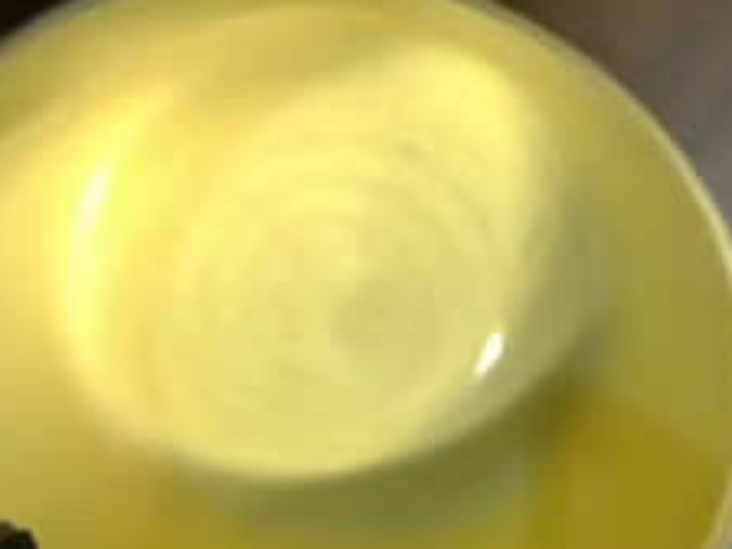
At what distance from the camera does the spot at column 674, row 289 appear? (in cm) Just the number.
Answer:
16
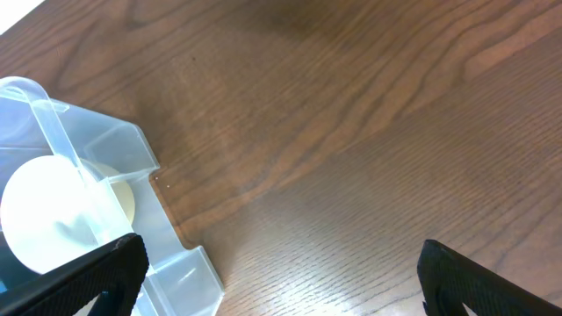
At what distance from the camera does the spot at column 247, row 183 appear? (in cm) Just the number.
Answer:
32
